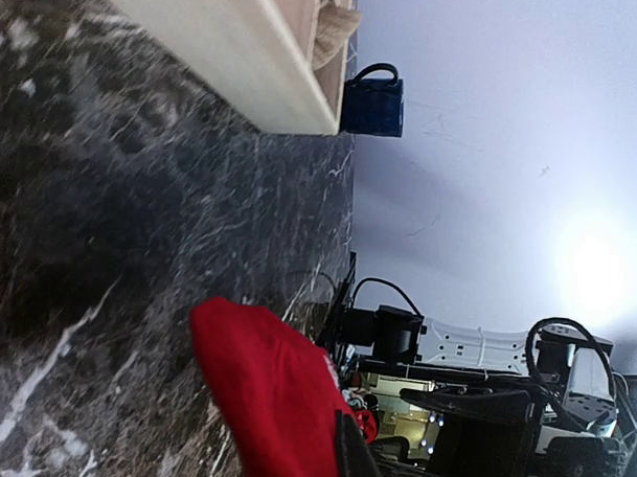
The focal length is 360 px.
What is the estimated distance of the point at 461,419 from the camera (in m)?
0.174

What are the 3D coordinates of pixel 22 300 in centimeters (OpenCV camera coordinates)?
(-8.8, 1.9, 8.1)

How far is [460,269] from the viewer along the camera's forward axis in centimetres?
74.2

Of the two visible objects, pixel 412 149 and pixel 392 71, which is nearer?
pixel 392 71

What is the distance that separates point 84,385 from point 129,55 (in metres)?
0.125

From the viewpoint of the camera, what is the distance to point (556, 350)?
1.324 feet

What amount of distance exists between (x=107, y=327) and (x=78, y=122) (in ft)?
0.249

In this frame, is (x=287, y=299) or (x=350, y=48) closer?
(x=287, y=299)

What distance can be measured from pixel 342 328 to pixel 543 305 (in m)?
0.508

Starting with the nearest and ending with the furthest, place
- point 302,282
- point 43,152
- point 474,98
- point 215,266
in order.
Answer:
point 43,152, point 215,266, point 302,282, point 474,98

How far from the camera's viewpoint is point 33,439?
3.12 inches

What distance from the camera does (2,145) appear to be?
6.9cm

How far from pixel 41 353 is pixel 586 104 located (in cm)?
85.0

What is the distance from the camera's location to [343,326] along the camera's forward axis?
0.575 meters

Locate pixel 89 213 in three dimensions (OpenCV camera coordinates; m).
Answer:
(-0.079, -0.009, 0.107)

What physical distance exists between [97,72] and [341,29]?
13.3 centimetres

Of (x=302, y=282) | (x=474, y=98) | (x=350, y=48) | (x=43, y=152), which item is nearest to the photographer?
(x=43, y=152)

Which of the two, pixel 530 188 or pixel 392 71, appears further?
pixel 530 188

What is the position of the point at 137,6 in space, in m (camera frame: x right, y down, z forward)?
(-0.063, -0.082, 0.097)

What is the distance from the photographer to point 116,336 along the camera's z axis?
0.123m

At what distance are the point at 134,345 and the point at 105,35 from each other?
0.404ft

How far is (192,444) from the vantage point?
78 mm

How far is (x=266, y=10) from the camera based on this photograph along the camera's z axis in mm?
103
